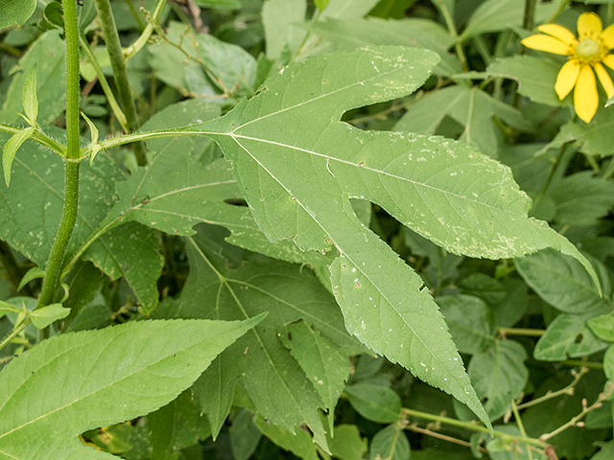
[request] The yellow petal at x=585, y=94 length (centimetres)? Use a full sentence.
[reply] The overall length of the yellow petal at x=585, y=94 works out to 2.5 cm.
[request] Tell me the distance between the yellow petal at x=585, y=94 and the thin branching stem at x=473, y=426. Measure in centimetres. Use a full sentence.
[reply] Taking depth into account, the yellow petal at x=585, y=94 and the thin branching stem at x=473, y=426 are 16.0 cm apart.
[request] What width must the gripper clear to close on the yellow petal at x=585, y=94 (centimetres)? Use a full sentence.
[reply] Side to side, the width of the yellow petal at x=585, y=94 is about 1.1 cm.
